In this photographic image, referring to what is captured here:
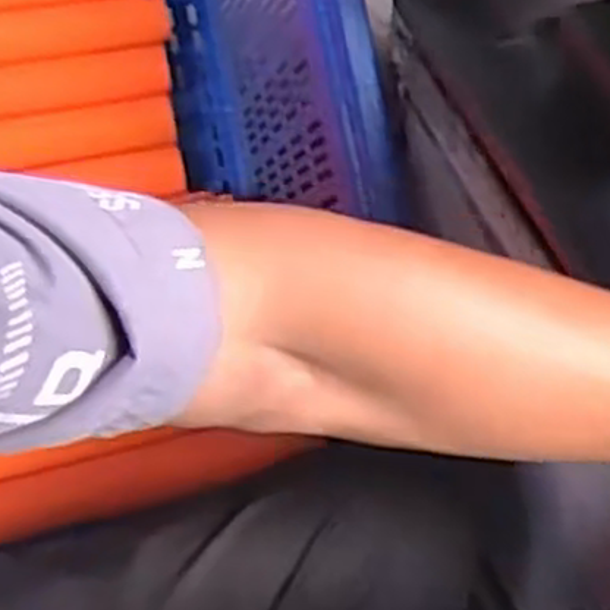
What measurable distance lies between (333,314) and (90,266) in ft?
0.283

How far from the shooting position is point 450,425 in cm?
39.6

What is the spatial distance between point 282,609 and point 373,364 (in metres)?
0.242

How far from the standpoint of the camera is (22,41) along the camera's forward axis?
1147 mm

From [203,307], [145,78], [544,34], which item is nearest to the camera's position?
[203,307]

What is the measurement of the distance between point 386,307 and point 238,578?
25.6 cm

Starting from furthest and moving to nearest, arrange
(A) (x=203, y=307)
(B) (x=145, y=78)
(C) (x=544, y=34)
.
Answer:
(B) (x=145, y=78), (C) (x=544, y=34), (A) (x=203, y=307)

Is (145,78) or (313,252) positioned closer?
(313,252)

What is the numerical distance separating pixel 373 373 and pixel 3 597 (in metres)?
0.299

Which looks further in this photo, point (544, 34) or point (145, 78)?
point (145, 78)

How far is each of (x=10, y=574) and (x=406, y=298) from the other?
330 millimetres

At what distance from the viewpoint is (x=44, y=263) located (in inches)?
12.68

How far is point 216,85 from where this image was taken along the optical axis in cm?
120.2

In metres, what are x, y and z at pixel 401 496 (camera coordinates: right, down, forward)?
(0.053, 0.105, 0.592)

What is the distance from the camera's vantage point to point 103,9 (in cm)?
113.5

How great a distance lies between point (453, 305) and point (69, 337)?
0.137 m

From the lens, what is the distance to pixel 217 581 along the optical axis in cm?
57.8

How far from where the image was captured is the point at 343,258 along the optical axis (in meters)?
0.370

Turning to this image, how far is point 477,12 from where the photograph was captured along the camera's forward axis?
76.7 centimetres

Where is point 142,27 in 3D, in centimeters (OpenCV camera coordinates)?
(-16.8, -29.1, 114.0)

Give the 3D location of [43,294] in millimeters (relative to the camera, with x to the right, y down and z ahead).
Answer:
(-75, -3, 318)

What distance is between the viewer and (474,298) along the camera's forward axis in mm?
386
